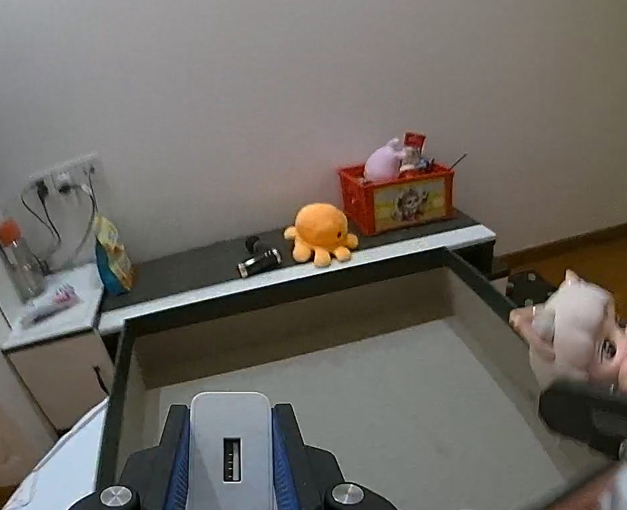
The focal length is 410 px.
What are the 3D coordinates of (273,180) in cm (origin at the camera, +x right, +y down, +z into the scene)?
(-12.2, -23.9, 130.1)

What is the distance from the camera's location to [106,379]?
97.8 centimetres

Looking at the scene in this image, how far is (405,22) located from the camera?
47.91 inches

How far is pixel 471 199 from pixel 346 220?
2.324 feet

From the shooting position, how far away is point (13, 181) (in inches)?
40.53

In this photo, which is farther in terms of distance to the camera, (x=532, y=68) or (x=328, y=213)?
(x=532, y=68)

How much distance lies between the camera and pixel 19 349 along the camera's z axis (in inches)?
33.85

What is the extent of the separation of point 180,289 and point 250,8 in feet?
2.835

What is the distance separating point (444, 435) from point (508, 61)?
1609mm

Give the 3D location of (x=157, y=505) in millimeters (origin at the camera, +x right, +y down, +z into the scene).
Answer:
(-30, 50, 67)

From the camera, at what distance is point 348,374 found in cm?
29.9

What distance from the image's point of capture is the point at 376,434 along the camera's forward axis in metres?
0.245

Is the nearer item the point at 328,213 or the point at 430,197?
the point at 328,213

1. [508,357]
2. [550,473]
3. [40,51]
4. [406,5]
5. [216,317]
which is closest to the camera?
[550,473]

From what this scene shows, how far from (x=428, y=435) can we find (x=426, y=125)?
1.323 meters

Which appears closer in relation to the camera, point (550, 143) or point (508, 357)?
point (508, 357)

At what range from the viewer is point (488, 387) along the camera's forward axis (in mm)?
268

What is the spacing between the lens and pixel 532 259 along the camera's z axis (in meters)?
1.767

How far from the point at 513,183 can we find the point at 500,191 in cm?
8.3

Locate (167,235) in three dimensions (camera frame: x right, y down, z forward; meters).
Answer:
(-0.465, -0.071, 1.266)

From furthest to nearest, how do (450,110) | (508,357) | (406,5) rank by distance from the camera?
(450,110) > (406,5) > (508,357)

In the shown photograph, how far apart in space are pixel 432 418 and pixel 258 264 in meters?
0.862

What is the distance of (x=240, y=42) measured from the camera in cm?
110.4
